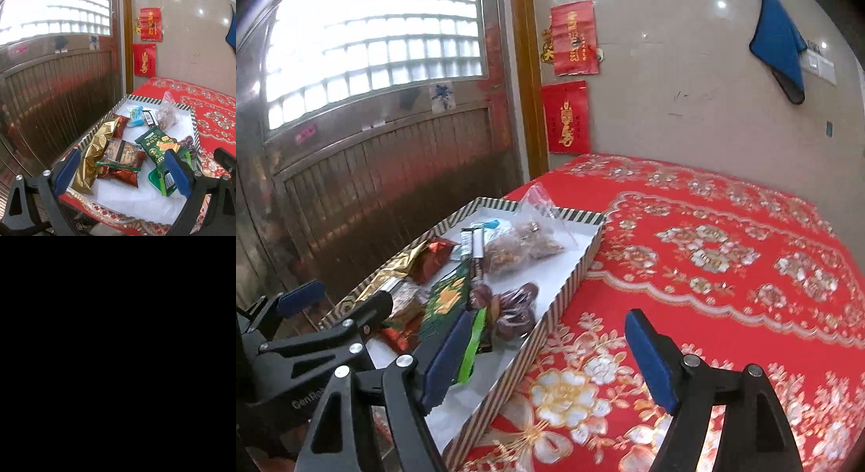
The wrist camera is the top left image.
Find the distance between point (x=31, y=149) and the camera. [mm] approx. 308mm
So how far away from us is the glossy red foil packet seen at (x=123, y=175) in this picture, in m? approx. 0.158m
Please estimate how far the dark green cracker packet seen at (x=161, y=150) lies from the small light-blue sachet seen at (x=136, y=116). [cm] approx. 14.7cm
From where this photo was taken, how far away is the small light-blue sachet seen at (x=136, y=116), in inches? approx. 11.5in
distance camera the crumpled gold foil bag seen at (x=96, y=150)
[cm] approx. 19.0cm
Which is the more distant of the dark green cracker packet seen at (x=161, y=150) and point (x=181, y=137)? point (x=181, y=137)
